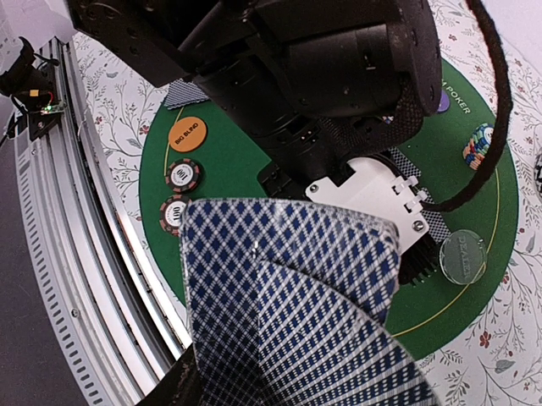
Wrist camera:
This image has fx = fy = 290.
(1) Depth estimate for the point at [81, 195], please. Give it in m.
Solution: 0.324 m
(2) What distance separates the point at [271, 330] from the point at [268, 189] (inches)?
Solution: 6.4 in
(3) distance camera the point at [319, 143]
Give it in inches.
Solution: 6.6 in
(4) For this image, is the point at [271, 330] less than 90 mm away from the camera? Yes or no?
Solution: Yes
